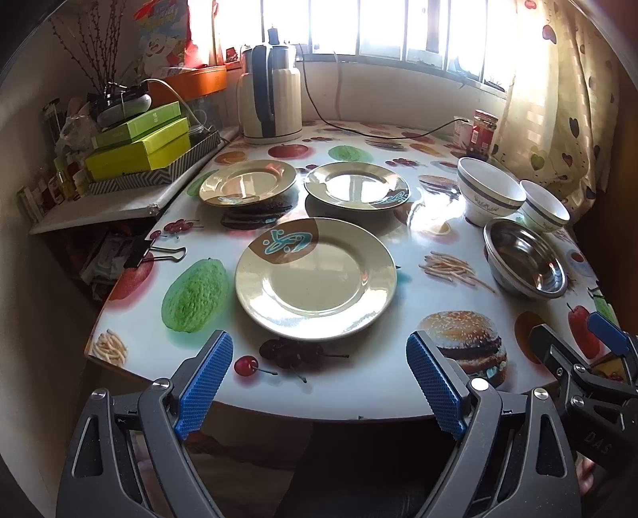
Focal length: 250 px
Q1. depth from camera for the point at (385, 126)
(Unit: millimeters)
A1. It's 630 millimeters away.

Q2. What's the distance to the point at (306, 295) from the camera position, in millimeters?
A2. 214 millimeters, roughly.

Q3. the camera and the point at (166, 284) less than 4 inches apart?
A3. No

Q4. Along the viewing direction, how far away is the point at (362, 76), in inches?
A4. 21.7 inches from the camera.

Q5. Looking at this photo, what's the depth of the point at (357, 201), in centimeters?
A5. It's 30.7 centimeters away.

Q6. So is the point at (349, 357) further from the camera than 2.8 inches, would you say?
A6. Yes

